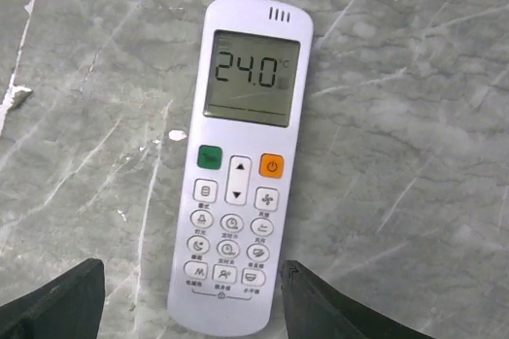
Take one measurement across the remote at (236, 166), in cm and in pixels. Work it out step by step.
True size ~ 4.5 cm
Edge pixels: (187, 160), (291, 174)
Apparent size = sqrt((291 - 187)**2 + (174 - 160)**2) = 105 px
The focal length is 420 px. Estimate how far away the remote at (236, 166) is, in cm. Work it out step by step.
Distance from the camera = focal length * true size / apparent size = 420 * 4.5 / 105 = 18.0 cm
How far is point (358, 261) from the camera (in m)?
0.203
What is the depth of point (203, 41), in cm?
17.8
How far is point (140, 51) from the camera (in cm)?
19.8
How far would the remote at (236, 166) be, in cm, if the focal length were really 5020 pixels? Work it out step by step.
Distance from the camera = focal length * true size / apparent size = 5020 * 4.5 / 105 = 215.1 cm
